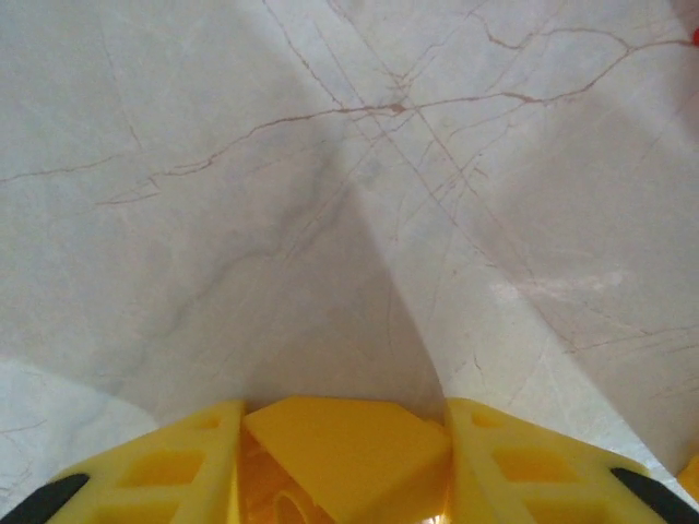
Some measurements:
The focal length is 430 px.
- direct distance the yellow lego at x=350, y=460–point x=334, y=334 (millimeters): 24
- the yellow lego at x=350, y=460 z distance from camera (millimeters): 76
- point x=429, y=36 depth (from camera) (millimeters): 72
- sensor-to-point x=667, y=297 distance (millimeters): 86
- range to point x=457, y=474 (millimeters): 71
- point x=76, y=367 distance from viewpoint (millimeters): 91
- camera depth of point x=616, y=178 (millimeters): 79
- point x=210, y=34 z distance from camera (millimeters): 72
